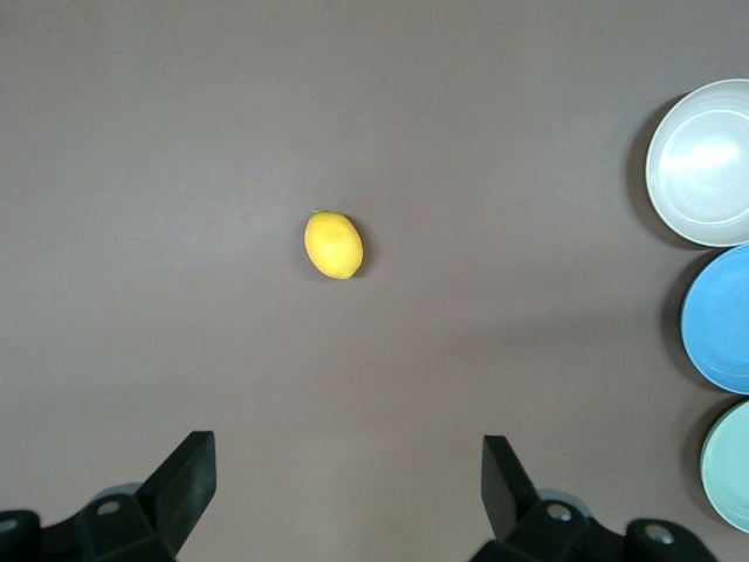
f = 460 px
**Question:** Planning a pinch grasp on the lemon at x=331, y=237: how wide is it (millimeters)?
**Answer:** That'd be about 66 mm.

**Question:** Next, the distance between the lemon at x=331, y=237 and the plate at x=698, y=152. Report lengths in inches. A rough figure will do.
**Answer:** Straight line: 18 in.

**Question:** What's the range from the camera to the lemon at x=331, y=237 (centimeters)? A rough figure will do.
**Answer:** Depth: 53 cm.

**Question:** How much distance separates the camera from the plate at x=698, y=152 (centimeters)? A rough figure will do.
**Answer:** 56 cm.

